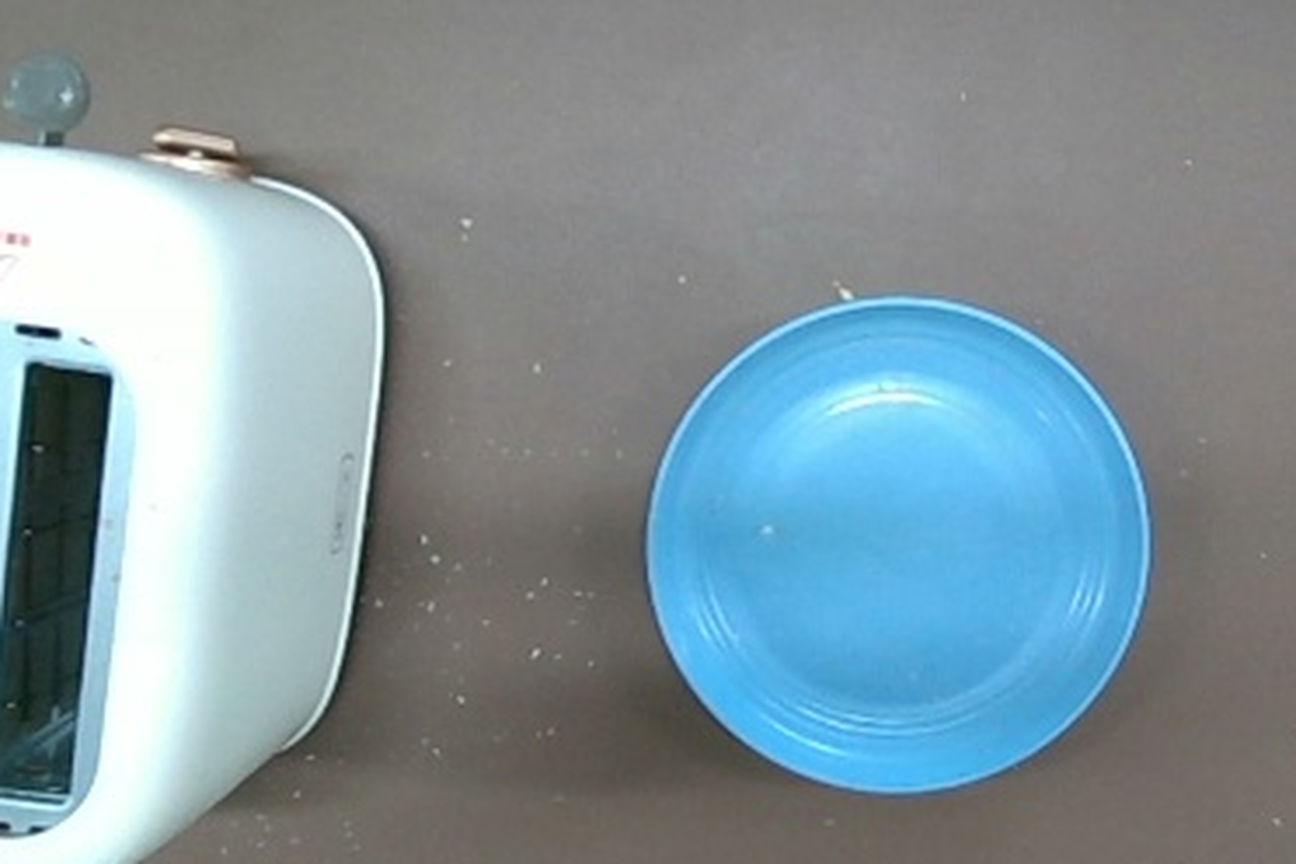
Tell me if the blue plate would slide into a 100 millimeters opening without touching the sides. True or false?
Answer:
False
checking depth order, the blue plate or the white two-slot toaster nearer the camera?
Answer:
The white two-slot toaster
